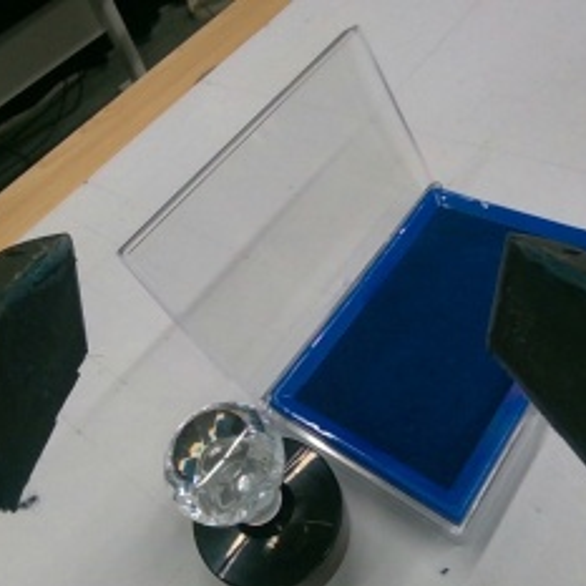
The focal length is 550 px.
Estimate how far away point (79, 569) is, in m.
0.211
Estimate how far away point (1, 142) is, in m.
1.869
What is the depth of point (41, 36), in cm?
156.3
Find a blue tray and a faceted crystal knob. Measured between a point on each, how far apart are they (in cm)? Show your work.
Blue tray: at (393, 386), depth ≈ 20.6 cm
Faceted crystal knob: at (225, 466), depth ≈ 14.7 cm
Offset in the image plane ≈ 6.1 cm
Depth offset = 20.6 - 14.7 = 5.9 cm
Total distance = √(offset in the image plane² + depth offset²) = √(6.1² + 5.9²) = 8.5 cm
